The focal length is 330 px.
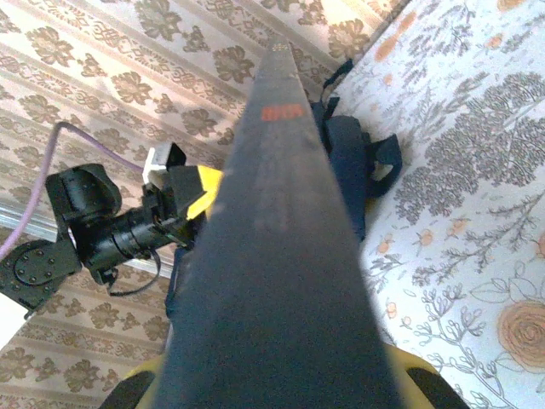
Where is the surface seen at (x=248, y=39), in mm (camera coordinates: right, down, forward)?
(-44, -271, 545)

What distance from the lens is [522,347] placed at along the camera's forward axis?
197 mm

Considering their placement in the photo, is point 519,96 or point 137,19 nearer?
point 519,96

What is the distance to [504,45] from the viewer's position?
11.63 inches

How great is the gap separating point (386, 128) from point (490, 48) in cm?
12.5

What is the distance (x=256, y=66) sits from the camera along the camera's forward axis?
1.891 feet

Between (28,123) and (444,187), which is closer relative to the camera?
(444,187)

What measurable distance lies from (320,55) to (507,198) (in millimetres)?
416

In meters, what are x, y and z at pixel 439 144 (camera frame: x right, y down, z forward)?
(0.157, -0.057, 0.315)

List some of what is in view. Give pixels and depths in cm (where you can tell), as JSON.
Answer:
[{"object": "student bag", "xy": [345, 162], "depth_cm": 34.3}, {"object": "blue book", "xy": [272, 256]}]

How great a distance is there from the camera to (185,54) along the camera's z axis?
0.564 meters

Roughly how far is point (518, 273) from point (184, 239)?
0.313 metres

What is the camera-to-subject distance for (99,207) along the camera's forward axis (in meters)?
0.381

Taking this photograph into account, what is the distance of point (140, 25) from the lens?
20.86 inches

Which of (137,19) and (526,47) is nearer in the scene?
(526,47)

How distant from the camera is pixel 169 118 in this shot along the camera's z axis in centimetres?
65.3

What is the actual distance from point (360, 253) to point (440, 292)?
0.339ft

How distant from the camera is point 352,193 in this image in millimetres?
335
